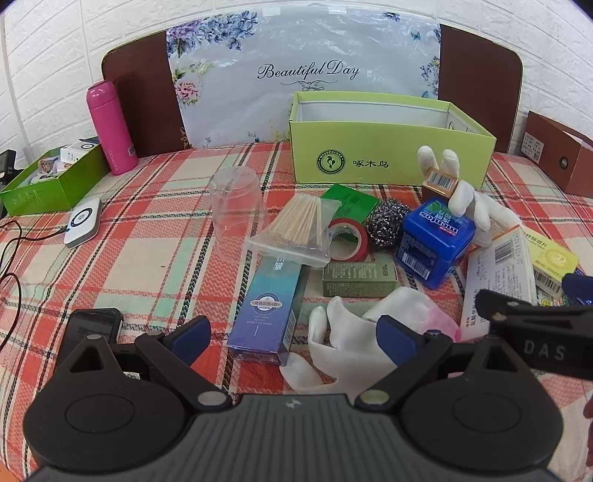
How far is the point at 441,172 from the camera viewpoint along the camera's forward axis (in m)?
0.221

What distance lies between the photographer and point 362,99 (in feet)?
1.311

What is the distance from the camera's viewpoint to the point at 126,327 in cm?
21.4

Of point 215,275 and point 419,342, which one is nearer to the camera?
point 419,342

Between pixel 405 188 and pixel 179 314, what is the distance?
310mm

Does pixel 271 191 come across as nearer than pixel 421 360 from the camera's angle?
No

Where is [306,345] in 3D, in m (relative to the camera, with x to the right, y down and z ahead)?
(0.010, 0.072, 0.201)

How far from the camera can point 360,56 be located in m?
0.372

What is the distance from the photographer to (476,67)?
346mm

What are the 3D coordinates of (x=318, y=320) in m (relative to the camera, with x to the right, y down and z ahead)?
(0.019, 0.050, 0.192)

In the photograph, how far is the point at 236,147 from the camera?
474 mm

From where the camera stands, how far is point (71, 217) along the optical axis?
32.7cm

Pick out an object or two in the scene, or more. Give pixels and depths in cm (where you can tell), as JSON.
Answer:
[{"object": "clear upturned cup", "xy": [237, 200]}, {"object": "pink flask", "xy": [111, 126], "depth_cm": 40.1}, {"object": "lime green open box", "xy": [389, 148], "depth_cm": 30.6}, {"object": "black phone", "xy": [92, 326], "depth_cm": 20.3}, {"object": "white charger puck", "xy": [83, 222], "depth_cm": 31.1}]

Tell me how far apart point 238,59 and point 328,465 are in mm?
511

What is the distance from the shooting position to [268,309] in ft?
0.663

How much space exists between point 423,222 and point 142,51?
1.778 feet

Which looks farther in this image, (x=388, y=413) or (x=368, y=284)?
(x=368, y=284)

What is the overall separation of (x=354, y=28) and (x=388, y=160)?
0.255m
